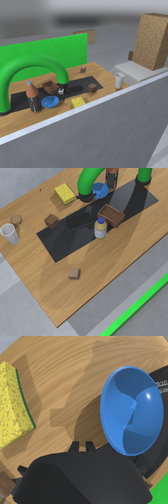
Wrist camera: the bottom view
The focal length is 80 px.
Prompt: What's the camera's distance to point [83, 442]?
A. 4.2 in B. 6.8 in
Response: A

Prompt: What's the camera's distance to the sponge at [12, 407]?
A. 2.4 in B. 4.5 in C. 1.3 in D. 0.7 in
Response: A

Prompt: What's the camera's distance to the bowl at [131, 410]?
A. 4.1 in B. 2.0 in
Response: A

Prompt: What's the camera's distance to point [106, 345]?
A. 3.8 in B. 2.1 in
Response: A

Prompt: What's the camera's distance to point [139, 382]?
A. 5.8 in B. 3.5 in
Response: B

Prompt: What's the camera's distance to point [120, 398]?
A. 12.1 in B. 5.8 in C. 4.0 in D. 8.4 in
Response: C

